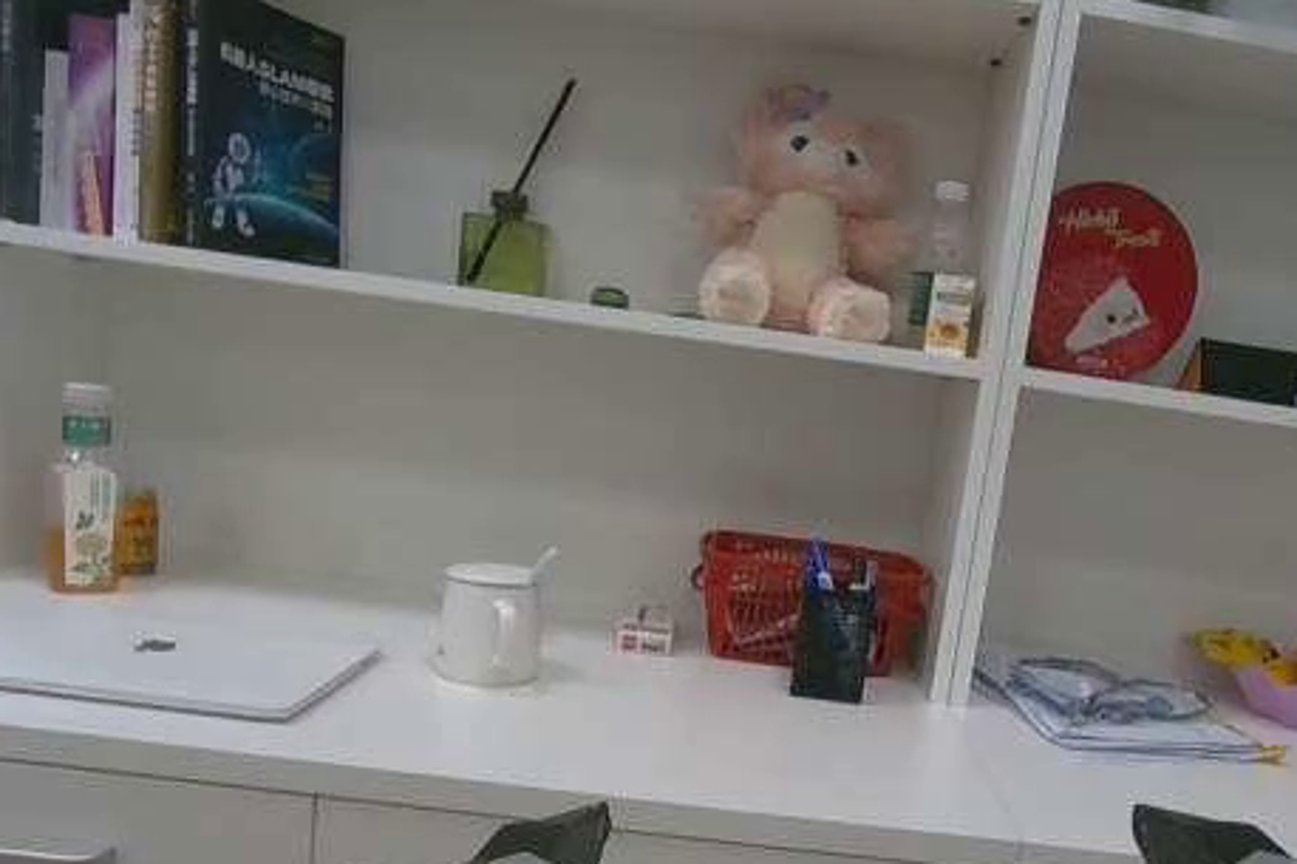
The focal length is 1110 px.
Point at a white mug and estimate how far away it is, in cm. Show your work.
Position in the image: (488, 621)
Edges: (483, 687), (498, 566)
Size in the image = sqrt((498 - 483)^2 + (687 - 566)^2) = 122 px
True size: about 10.7 cm
Distance = focal length * true size / size in the image = 1110 * 10.7 / 122 = 97.4 cm
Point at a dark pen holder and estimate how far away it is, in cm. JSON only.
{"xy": [833, 638], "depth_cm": 107.8}
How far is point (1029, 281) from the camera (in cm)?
106.0
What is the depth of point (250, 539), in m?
1.306
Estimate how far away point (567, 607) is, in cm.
132.1
